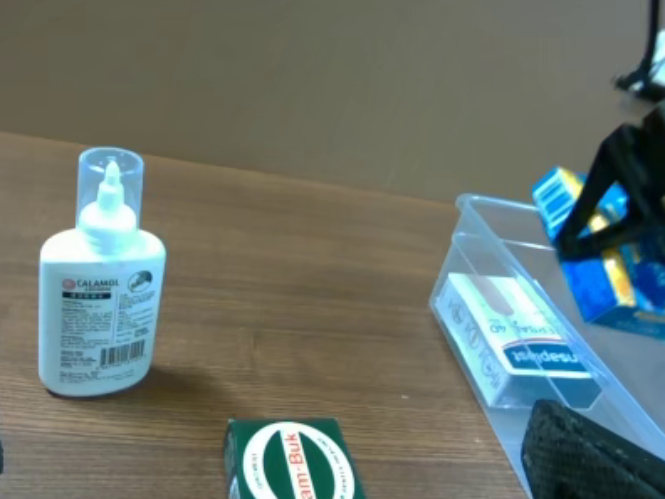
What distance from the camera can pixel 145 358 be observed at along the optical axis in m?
0.31

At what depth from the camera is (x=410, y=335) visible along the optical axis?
441 millimetres

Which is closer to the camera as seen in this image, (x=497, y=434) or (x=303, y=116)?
(x=497, y=434)

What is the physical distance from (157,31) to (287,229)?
0.24 m

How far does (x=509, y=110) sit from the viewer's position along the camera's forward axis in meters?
0.65

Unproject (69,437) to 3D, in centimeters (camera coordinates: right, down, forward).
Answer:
(-13.8, 9.9, 27.3)

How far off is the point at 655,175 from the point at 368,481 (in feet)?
0.77

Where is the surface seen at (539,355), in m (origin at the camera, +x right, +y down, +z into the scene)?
(0.131, 0.067, 0.368)

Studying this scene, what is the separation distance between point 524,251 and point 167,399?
318mm

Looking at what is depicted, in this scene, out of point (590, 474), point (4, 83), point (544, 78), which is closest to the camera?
point (590, 474)

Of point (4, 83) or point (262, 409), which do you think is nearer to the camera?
point (262, 409)

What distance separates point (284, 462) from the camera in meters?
0.27

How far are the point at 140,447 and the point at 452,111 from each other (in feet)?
1.64

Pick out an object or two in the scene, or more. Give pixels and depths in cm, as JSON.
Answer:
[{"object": "green box", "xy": [301, 477], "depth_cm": 26.6}]

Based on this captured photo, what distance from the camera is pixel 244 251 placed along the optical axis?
0.47 metres

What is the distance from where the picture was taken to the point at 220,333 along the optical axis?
37.7 centimetres

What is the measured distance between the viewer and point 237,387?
1.112 ft

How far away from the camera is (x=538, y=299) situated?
1.153ft
